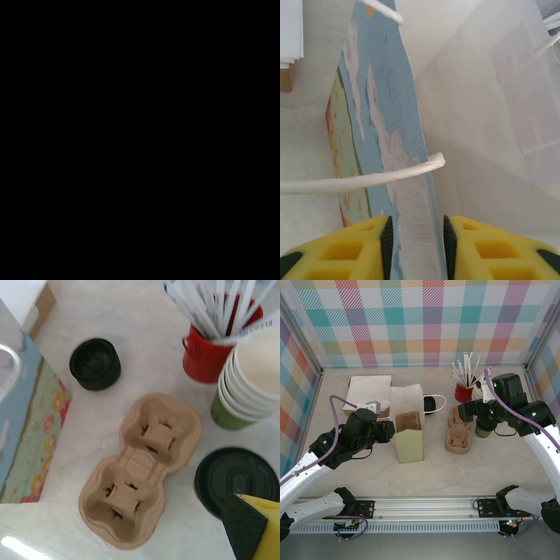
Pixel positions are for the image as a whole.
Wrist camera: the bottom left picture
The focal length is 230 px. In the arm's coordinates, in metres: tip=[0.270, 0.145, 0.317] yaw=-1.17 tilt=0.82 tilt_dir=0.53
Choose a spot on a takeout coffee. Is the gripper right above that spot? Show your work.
Takeout coffee: pixel (236, 481)
Spot straight below the gripper: (135, 505)
Offset right in the image ~ 0.118 m
Offset up in the image ~ 0.024 m
Image right, in the arm's axes = (cos(yaw), sin(yaw)) = (cos(-1.17), sin(-1.17)) = (0.390, -0.921)
Image up, in the arm's axes = (-sin(yaw), cos(yaw)) = (0.921, 0.390)
Move = offset right * image right + offset up * image up = 0.118 * (0.390, -0.921) + 0.024 * (0.921, 0.390) = (0.068, -0.099) m
Target = tip + move = (0.270, 0.145) + (0.068, -0.099) = (0.338, 0.046) m
Length of the move = sqrt(0.068**2 + (-0.099)**2) = 0.120 m
Lined up (within 0.02 m)? 0.120 >= 0.02, so no
